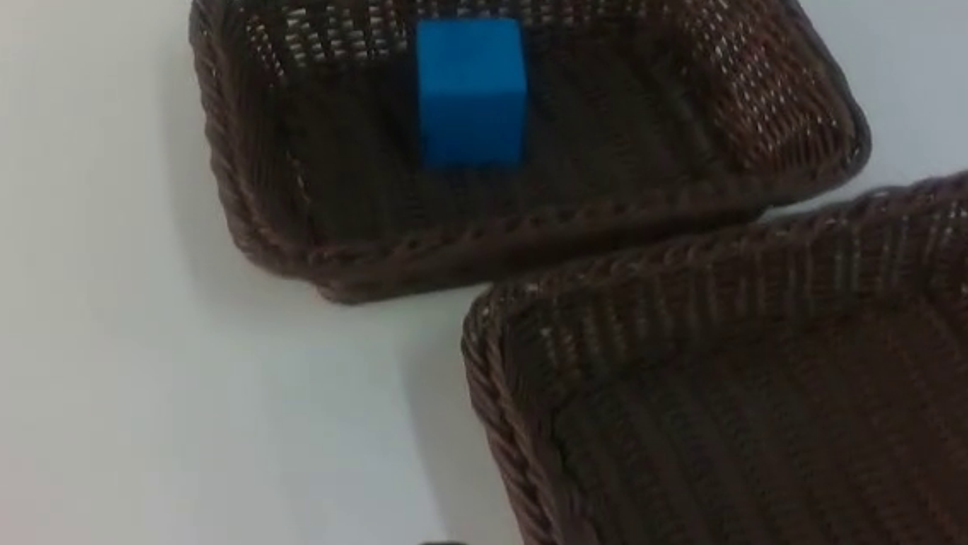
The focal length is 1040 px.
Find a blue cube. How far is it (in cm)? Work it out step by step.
Pixel: (472, 89)
Endpoints: (470, 20), (474, 167)
Apparent span = √((474 − 470)² + (167 − 20)²) = 147 px
True span ≈ 6.9 cm
Depth = focal length × true span / apparent span = 1040 × 6.9 / 147 = 48.8 cm
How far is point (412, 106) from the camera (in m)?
0.54
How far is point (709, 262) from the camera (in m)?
0.45
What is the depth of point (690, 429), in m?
0.46
